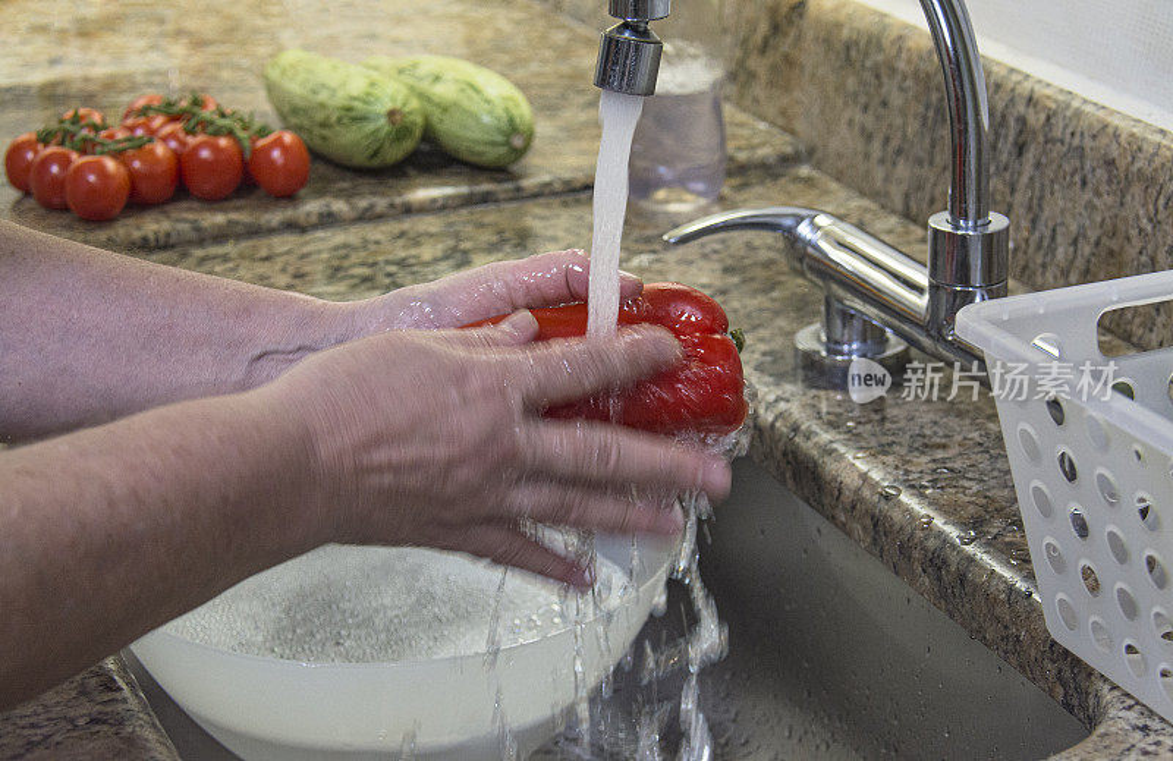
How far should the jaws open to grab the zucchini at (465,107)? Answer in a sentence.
Measured across, the zucchini at (465,107) comes to 55 mm.
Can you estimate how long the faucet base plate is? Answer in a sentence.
The length of the faucet base plate is about 53 mm.
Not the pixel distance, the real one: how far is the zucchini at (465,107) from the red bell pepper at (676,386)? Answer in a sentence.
The distance from the zucchini at (465,107) to the red bell pepper at (676,386) is 453 mm.
